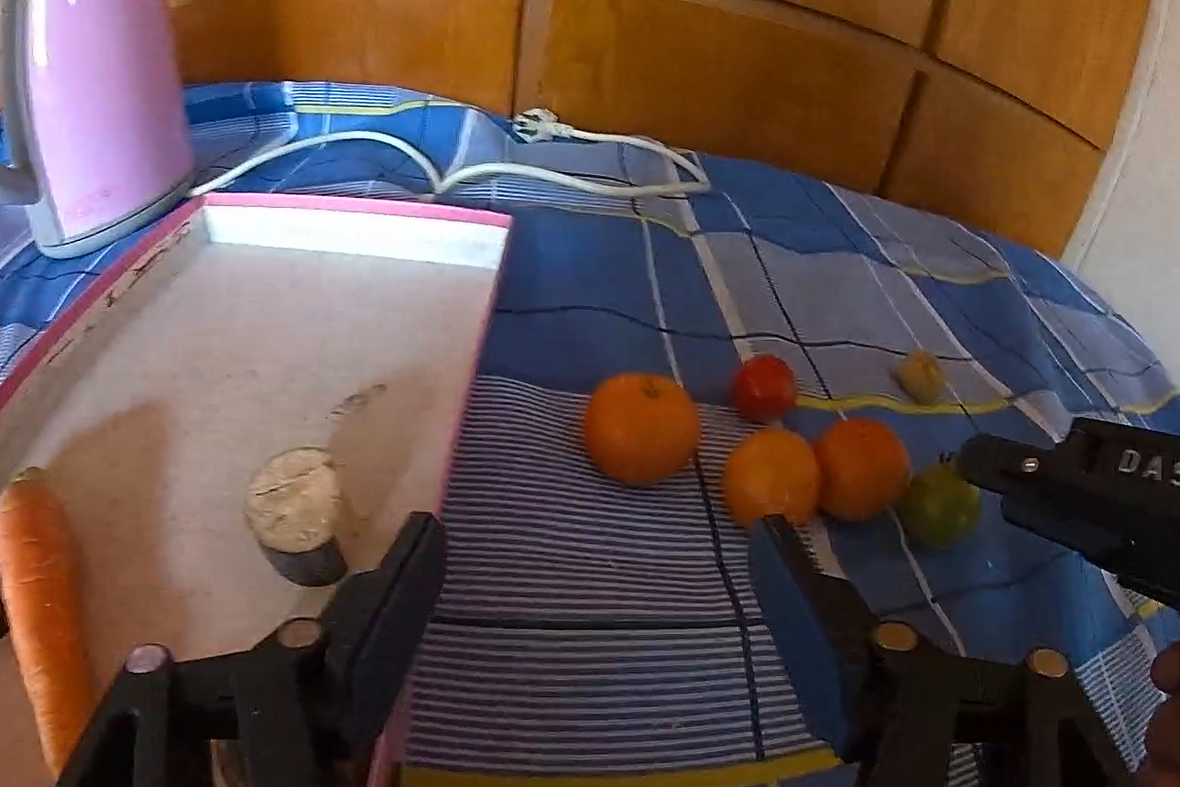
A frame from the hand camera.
- Is the orange at pixel column 643, row 426 small enough across to fit a 20 mm opening?
a. Yes b. No
- b. No
- Is it the blue checked cloth or the orange at pixel column 643, row 426 that's farther from the camera?
a. the orange b. the blue checked cloth
- a. the orange
- How far is the green fruit at pixel column 938, row 508 from the blue checked cloth at pixel column 612, row 752?
a. 53 mm b. 146 mm c. 104 mm d. 74 mm
- b. 146 mm
